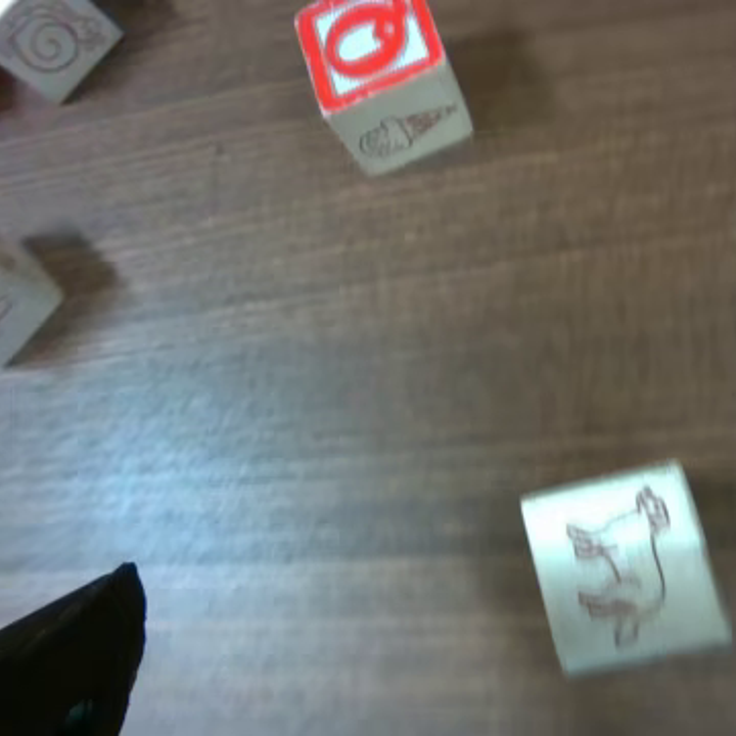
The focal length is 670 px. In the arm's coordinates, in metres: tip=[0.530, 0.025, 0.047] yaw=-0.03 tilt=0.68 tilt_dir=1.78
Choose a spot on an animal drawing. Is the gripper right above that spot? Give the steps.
Animal drawing: pixel (618, 544)
Spot straight below the gripper: (510, 578)
Gap right in the image ≈ 0.023 m
Gap up in the image ≈ 0.009 m
Image right, in the arm's axes = (cos(yaw), sin(yaw)) = (cos(-0.03), sin(-0.03)) = (1.000, -0.030)
Image up, in the arm's axes = (-sin(yaw), cos(yaw)) = (0.030, 1.000)
Move = gap right × image right + gap up × image up = 0.023 × (1.000, -0.030) + 0.009 × (0.030, 1.000) = (0.023, 0.008) m
New position = tip + move = (0.530, 0.025) + (0.023, 0.008) = (0.553, 0.033) m
Distance to move = √(0.023² + 0.008²) = 0.024 m
Lined up (within 0.02 m)? 0.024 ≥ 0.02, so no
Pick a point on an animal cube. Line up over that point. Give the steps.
Animal cube: pixel (391, 101)
Spot straight below the gripper: (510, 578)
Gap right in the image ≈ -0.022 m
Gap up in the image ≈ 0.103 m
Image right, in the arm's axes = (cos(yaw), sin(yaw)) = (cos(-0.03), sin(-0.03)) = (1.000, -0.030)
Image up, in the arm's axes = (-sin(yaw), cos(yaw)) = (0.030, 1.000)
Move = gap right × image right + gap up × image up = -0.022 × (1.000, -0.030) + 0.103 × (0.030, 1.000) = (-0.019, 0.104) m
New position = tip + move = (0.530, 0.025) + (-0.019, 0.104) = (0.511, 0.129) m
Distance to move = √((-0.019)² + 0.104²) = 0.106 m
Already lined up (within 0.02 m)? 0.106 ≥ 0.02, so no
